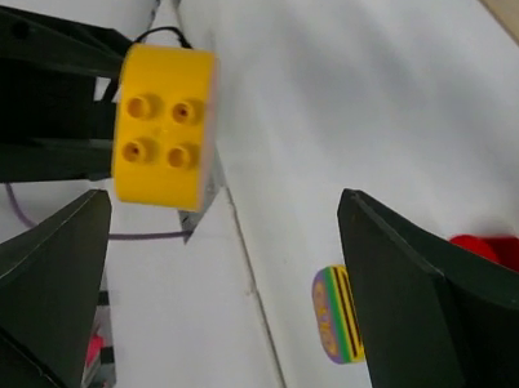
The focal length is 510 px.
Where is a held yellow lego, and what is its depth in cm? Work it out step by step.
Position in the image: (163, 124)
Endpoints: (157, 205), (173, 48)
Span in the image = √((173 − 157)² + (205 − 48)²) = 158 px
True span ≈ 5.6 cm
Distance from the camera = focal length × true span / span in the image = 510 × 5.6 / 158 = 18.1 cm
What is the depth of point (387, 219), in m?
0.11
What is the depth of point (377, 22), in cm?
38.1
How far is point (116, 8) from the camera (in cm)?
89.1
